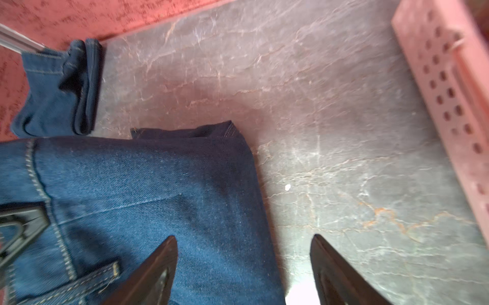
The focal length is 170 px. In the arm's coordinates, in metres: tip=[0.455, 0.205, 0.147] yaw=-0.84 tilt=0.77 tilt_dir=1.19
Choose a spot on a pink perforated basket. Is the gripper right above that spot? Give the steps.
Pink perforated basket: pixel (442, 42)
Going straight down, the gripper lands at: (281, 212)
Offset right in the image ≈ 0.142 m
Offset up in the image ≈ 0.132 m
Image right, in the arm's axes = (cos(yaw), sin(yaw)) = (cos(-0.84), sin(-0.84)) = (0.667, -0.745)
Image up, in the arm's axes = (-sin(yaw), cos(yaw)) = (0.745, 0.667)
Move = offset right * image right + offset up * image up = 0.142 * (0.667, -0.745) + 0.132 * (0.745, 0.667) = (0.193, -0.018) m
Goal = tip + move = (0.455, 0.205) + (0.193, -0.018) = (0.648, 0.187) m
Length of the move = sqrt(0.193^2 + (-0.018)^2) = 0.194 m
Lined up (within 0.02 m)? 0.194 >= 0.02, so no
